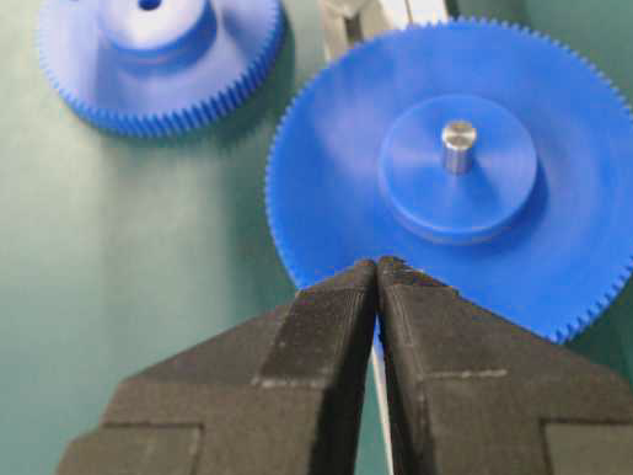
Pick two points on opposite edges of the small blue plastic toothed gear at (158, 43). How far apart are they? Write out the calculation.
Actual size ~ 12.1 cm
Opposite edges: (38, 43), (280, 43)
Apparent size = 280 - 38 = 242 px
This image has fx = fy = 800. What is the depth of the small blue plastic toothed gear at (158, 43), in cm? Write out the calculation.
Depth = focal length * actual size / apparent size = 800 * 12.1 / 242 = 40.0 cm
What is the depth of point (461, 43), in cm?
33.6
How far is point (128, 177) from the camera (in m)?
0.38
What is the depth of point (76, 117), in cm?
39.8
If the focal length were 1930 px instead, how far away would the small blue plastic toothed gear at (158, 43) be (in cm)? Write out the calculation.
Depth = focal length * actual size / apparent size = 1930 * 12.1 / 242 = 96.5 cm
